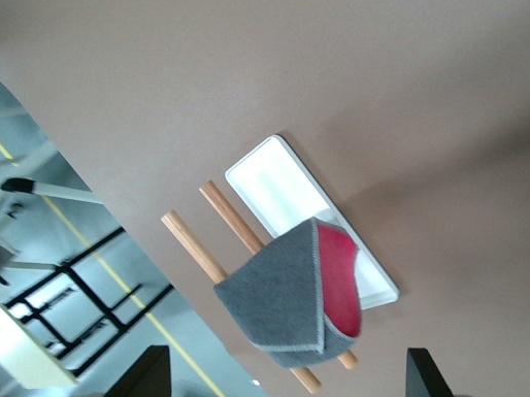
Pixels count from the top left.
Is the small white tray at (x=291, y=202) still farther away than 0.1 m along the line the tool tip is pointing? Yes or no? yes
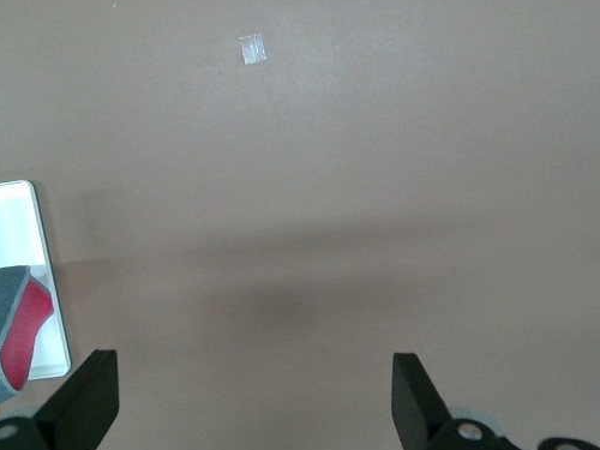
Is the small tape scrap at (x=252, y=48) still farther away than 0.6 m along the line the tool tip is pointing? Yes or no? no
